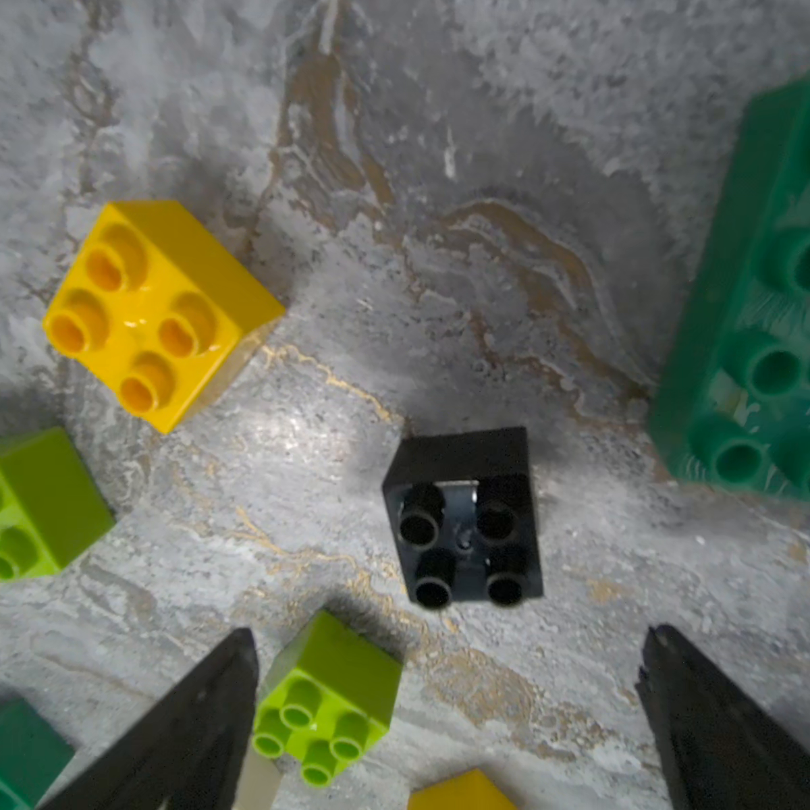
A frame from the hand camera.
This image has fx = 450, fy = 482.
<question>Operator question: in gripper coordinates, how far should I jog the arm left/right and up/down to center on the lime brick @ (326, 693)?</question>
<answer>3.6cm to the left; 3.3cm down</answer>
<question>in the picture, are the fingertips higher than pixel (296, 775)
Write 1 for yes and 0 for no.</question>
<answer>1</answer>
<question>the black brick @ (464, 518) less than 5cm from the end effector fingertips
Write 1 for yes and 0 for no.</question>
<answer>1</answer>
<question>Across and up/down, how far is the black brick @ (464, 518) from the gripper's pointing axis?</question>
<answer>0.1cm to the right; 2.4cm up</answer>
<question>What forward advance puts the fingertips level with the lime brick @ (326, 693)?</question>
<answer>approximately 1.3cm</answer>
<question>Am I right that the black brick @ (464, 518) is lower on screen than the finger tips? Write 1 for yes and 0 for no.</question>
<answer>0</answer>
